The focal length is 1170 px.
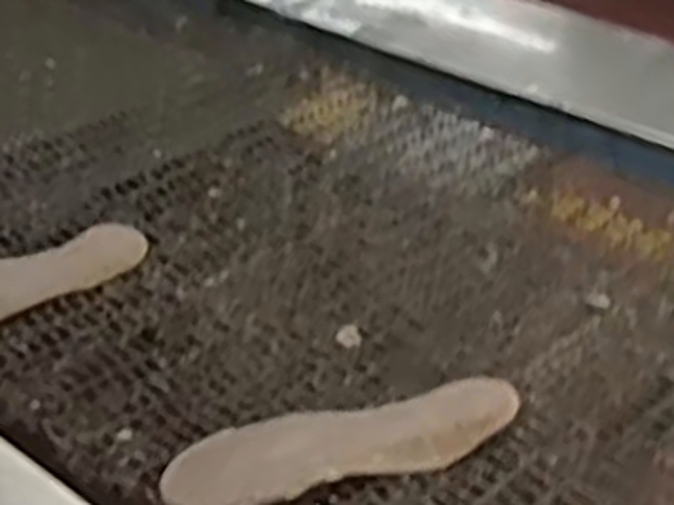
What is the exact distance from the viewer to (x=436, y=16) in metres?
1.600

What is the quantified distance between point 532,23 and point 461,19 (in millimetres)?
92

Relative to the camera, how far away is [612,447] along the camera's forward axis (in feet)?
2.818

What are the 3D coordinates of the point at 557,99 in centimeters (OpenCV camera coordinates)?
(24.9, -17.1, 138.1)

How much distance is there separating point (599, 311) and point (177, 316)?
360 mm

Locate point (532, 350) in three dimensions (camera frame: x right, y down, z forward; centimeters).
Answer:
(15.8, 8.1, 96.1)

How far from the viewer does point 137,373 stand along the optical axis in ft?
3.057

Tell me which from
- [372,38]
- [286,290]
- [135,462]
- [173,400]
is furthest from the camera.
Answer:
[372,38]

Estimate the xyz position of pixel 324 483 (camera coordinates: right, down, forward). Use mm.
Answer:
(-8, 156, 781)

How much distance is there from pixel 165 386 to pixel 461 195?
409 mm

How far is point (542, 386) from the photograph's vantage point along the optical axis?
0.920 m

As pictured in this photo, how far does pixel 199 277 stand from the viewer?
1.064 m

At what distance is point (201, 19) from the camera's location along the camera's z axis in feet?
5.218

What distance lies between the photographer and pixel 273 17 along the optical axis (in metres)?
1.589

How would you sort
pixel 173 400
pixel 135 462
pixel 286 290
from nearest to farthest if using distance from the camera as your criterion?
pixel 135 462 → pixel 173 400 → pixel 286 290

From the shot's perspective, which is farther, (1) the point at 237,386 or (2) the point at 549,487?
(1) the point at 237,386

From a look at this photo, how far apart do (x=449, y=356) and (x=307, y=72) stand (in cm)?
59.3

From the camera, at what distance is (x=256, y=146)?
1.296 m

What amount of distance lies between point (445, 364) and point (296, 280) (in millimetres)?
172

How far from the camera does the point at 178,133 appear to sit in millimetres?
1323

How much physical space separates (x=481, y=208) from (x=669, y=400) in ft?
1.060

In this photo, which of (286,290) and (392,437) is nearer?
(392,437)

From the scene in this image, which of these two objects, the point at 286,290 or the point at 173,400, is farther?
the point at 286,290
